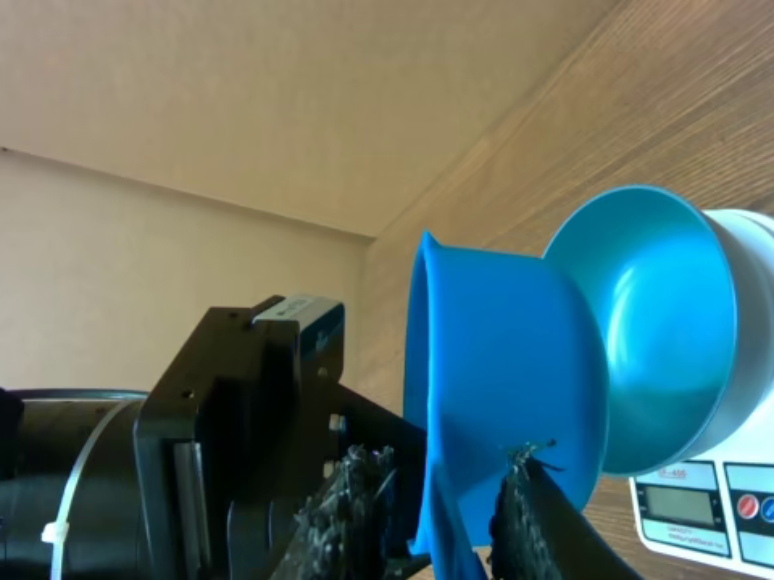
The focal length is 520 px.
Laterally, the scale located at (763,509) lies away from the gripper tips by 17.3 cm to the right.
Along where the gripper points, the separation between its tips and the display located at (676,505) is 17.9 cm.
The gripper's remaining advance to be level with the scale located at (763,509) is 14.1 cm.
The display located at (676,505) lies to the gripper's right.
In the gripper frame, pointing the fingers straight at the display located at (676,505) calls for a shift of 14.6 cm to the right and 20.0 cm down.
